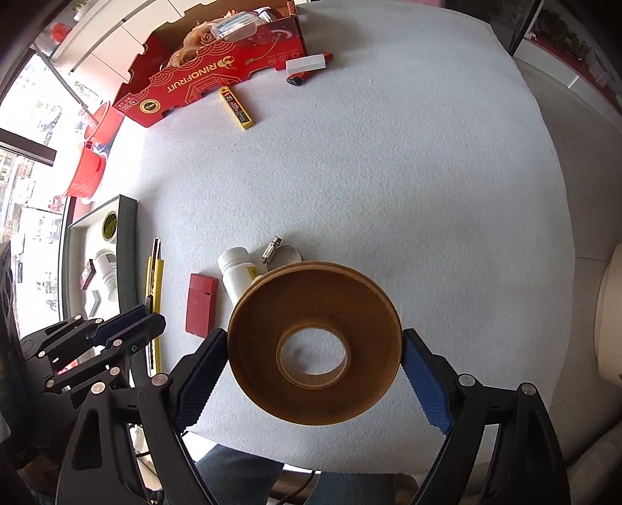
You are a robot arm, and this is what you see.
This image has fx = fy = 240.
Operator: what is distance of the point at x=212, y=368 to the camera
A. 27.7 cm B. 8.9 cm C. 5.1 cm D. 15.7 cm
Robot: B
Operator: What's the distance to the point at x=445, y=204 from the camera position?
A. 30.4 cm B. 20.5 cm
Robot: B
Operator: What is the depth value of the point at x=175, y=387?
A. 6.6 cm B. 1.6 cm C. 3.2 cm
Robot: A
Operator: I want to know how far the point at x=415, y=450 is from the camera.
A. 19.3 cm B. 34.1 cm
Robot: A
